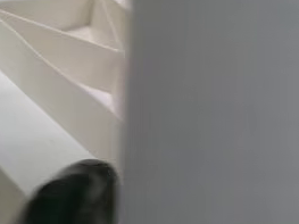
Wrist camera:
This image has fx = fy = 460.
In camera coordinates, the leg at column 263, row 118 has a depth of 5.2 cm.
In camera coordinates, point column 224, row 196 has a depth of 5.5 cm.
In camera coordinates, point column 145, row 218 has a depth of 6.2 cm.
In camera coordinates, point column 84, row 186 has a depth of 7.8 cm.
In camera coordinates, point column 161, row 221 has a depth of 6.0 cm.
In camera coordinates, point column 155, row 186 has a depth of 5.9 cm.
